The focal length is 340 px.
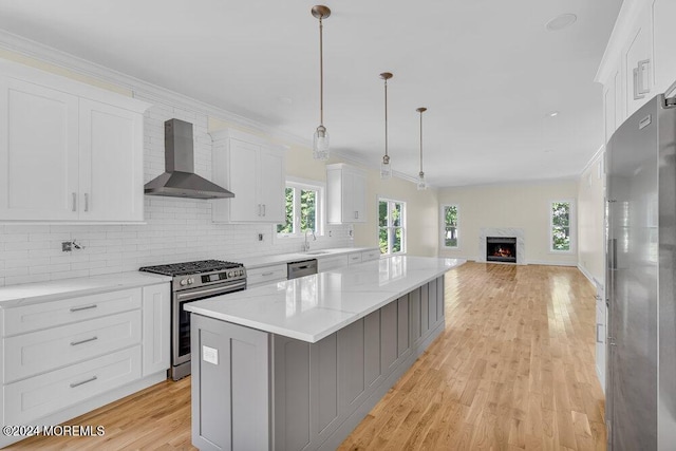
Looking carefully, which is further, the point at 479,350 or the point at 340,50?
the point at 479,350

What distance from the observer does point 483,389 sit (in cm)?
270

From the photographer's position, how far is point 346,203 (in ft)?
18.7

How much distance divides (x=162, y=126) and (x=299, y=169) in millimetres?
2170

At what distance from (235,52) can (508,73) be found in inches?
91.7

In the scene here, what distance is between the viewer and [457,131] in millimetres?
4781

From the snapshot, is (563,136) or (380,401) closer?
(380,401)

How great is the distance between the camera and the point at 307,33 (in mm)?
2354

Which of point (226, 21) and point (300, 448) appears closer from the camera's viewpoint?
point (300, 448)

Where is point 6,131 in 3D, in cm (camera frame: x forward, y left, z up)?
(214, 210, 60)

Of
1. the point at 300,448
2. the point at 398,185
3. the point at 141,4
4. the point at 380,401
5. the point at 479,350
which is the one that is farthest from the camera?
the point at 398,185

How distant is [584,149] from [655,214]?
19.5 ft

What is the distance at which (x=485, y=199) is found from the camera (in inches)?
436

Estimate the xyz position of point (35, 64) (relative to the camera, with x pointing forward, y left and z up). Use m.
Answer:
(2.54, 2.28, 1.21)

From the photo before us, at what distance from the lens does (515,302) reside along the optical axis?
5.59 meters

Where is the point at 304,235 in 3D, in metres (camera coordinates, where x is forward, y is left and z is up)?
(5.33, 0.53, -0.15)

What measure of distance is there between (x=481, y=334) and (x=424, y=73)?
298cm

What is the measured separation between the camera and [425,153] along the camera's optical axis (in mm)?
6199

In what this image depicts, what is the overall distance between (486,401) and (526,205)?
31.1 ft

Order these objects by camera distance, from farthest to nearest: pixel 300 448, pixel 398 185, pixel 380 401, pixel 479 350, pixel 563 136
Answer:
pixel 398 185, pixel 563 136, pixel 479 350, pixel 380 401, pixel 300 448

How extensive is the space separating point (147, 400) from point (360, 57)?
3.13 metres

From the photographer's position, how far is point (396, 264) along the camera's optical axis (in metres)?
3.49

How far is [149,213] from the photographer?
3271mm
